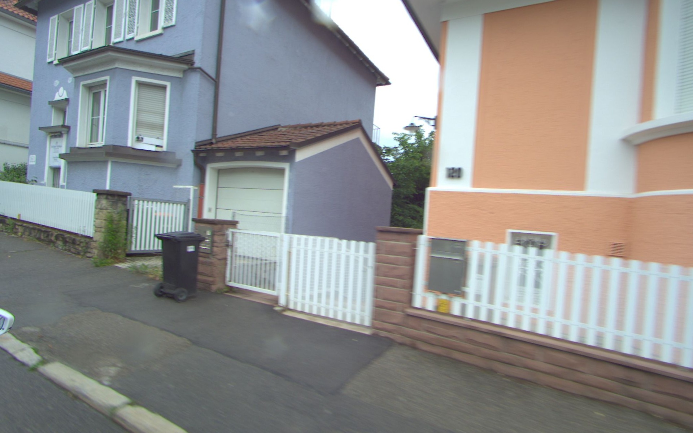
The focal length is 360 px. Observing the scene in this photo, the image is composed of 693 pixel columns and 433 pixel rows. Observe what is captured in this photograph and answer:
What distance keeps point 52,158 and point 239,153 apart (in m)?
8.55

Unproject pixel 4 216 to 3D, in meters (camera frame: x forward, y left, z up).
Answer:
(9.57, 9.22, 0.25)

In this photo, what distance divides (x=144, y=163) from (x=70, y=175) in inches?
97.4

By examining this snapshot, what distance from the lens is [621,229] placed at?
15.4 feet

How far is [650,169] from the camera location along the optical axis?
437 cm

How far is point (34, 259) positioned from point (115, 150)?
3.07 meters

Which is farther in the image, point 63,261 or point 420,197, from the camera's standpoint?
point 420,197

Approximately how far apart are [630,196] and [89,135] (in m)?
11.9

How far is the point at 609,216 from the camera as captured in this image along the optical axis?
476 cm

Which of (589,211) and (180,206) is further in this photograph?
(180,206)

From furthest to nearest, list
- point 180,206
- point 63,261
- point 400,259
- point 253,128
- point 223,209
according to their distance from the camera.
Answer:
point 253,128 > point 223,209 > point 180,206 > point 63,261 > point 400,259

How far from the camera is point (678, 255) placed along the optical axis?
13.1 feet

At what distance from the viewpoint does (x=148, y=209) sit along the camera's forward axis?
7.77m

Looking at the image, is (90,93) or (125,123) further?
(90,93)

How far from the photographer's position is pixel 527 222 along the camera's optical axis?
520 centimetres

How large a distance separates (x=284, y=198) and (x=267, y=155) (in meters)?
1.03

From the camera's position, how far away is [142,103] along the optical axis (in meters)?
8.99

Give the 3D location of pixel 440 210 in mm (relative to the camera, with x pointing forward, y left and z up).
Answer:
(5801, -1510, 239)

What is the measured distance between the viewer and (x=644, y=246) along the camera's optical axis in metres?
4.37

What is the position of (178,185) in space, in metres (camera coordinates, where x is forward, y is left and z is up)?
(8.98, 4.29, 0.99)

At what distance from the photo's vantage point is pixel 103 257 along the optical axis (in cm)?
701

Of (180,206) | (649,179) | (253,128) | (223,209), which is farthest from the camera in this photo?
(253,128)

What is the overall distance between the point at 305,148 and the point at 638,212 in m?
5.87
